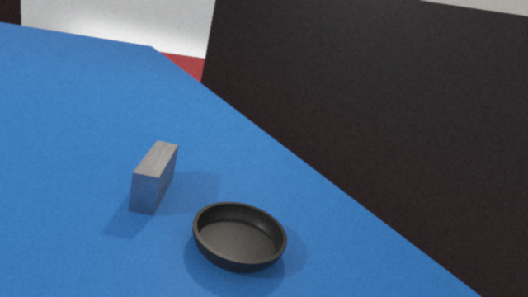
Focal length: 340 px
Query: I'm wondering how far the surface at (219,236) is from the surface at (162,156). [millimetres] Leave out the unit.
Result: 127
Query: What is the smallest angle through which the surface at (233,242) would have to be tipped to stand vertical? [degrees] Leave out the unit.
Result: 90
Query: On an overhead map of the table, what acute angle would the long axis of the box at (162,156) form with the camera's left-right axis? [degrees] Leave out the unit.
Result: 89
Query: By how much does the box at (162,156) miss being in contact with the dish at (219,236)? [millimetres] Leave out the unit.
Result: 50
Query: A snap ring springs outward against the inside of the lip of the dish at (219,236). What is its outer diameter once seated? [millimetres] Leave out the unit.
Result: 99
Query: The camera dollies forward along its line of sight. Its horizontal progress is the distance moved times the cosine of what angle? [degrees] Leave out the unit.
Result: 22
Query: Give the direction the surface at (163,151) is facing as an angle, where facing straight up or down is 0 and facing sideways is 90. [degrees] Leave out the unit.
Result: 0
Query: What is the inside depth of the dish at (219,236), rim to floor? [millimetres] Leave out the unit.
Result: 18
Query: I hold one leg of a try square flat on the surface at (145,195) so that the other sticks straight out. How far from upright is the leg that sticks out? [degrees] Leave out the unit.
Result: 90
